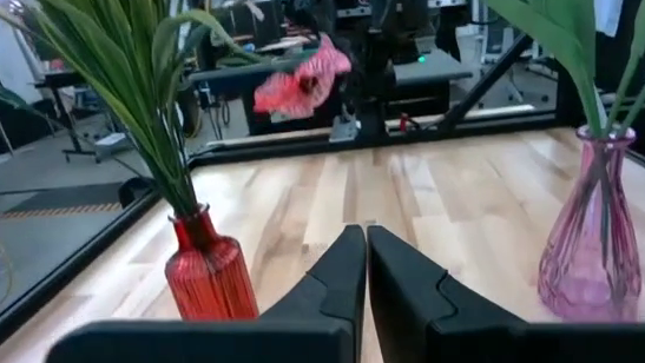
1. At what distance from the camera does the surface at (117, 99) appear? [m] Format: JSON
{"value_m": 0.219}
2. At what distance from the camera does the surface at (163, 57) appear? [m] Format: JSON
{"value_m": 0.207}
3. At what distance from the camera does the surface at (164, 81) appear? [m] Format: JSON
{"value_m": 0.217}
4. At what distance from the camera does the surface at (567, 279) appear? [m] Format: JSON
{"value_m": 0.287}
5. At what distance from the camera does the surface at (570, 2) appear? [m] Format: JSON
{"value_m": 0.236}
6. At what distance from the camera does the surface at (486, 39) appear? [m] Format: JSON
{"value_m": 3.581}
